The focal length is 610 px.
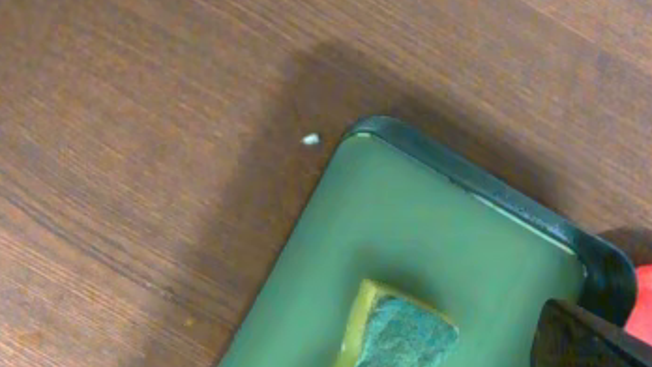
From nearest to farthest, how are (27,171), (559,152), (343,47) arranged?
1. (27,171)
2. (343,47)
3. (559,152)

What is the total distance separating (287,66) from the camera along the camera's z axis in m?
0.365

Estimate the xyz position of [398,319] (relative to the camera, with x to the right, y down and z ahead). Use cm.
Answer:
(3.9, 7.6, 36.3)

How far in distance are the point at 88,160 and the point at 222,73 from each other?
0.307 ft

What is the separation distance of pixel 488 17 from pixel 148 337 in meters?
0.284

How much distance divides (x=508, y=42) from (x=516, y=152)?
70mm

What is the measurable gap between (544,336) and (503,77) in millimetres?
317

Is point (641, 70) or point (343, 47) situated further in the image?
point (641, 70)

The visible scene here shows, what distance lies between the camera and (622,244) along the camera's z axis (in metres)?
0.411

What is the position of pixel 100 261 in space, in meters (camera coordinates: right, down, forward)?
(-0.131, 0.045, 0.343)

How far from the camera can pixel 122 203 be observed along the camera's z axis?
0.345m

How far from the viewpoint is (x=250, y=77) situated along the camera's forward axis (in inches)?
14.19

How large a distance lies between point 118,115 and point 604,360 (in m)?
0.308

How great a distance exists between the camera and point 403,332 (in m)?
0.361

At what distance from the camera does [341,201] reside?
14.58 inches

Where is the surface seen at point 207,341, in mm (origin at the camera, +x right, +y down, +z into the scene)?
(-70, 91, 357)

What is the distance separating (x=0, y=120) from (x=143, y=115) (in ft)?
0.271

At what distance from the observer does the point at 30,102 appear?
33.3 centimetres

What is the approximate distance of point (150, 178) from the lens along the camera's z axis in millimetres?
349

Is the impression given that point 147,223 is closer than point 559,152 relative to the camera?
Yes

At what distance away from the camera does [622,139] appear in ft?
1.350

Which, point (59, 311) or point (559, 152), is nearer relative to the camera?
point (59, 311)

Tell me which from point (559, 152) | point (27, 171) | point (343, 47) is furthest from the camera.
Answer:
point (559, 152)
